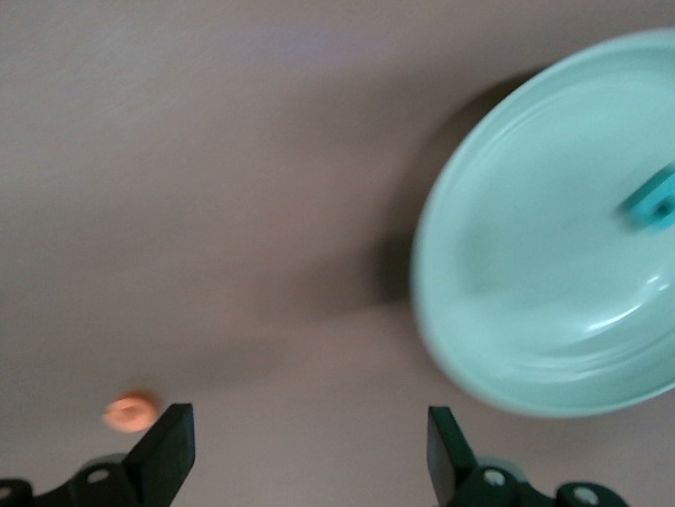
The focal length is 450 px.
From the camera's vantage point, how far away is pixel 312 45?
7.96 inches

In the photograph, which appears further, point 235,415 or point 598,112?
point 235,415

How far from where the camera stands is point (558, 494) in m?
0.099

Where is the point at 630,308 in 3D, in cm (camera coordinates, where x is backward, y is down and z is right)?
(-25.2, 3.2, 17.0)

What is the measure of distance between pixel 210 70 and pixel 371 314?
0.151 meters

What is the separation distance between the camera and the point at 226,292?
0.248m

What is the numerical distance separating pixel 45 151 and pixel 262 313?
0.135 meters

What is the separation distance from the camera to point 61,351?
10.26 inches

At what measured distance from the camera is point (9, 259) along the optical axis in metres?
0.238

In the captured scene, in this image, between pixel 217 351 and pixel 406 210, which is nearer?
pixel 406 210

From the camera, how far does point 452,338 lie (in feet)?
0.789

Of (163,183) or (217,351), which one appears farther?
(217,351)

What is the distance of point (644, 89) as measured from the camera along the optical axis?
0.675 feet

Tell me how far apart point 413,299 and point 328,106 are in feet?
0.375

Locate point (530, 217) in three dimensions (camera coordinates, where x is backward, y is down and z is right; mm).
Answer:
(-230, -19, 101)

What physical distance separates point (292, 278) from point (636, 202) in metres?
0.184

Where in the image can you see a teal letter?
(653, 200)

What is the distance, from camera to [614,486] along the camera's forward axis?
0.314 m
